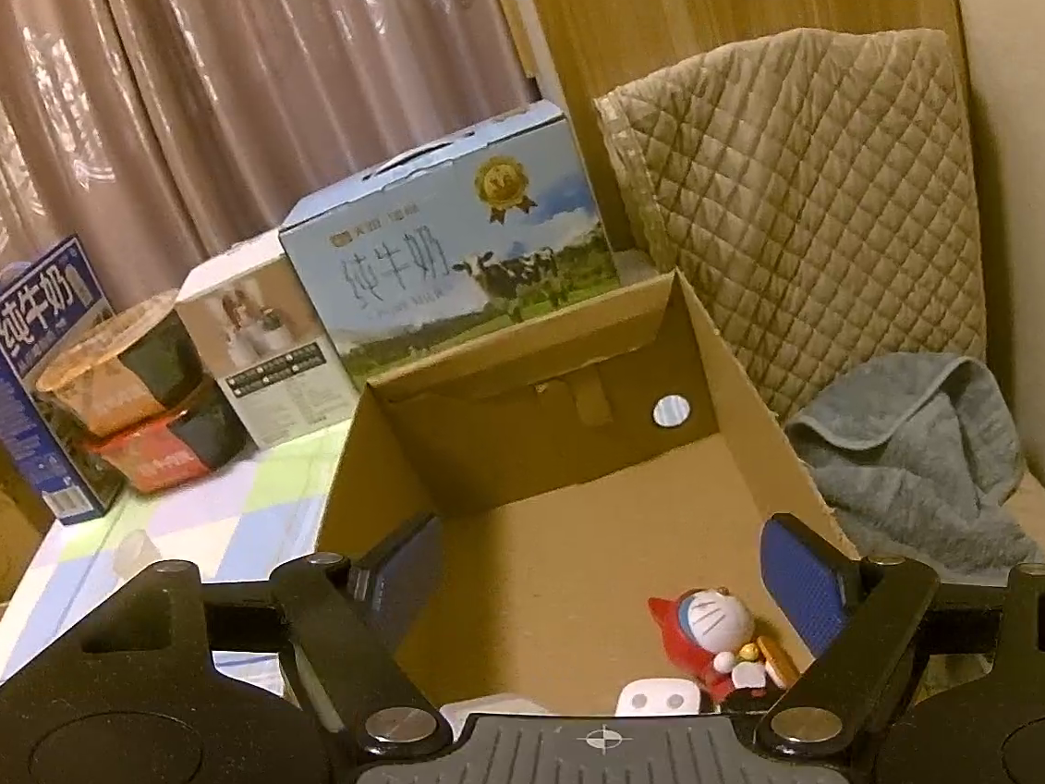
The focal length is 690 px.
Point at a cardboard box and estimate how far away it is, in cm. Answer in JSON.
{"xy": [473, 235], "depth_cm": 59.6}
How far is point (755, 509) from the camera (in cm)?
41.4
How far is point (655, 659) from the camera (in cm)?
34.7
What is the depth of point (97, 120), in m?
1.292
